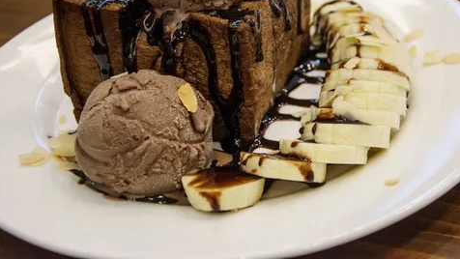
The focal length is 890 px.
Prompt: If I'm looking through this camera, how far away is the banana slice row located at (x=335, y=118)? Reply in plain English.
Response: Its depth is about 35.4 centimeters.

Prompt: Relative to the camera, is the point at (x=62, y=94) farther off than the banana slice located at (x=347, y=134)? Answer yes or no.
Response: yes

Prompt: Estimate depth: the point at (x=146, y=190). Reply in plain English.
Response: The camera is 33.7 centimeters from the point at (x=146, y=190).

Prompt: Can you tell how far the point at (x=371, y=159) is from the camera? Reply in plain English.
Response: That's 34.4 centimeters.

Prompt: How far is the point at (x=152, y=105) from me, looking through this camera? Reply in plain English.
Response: Roughly 33.8 centimeters.

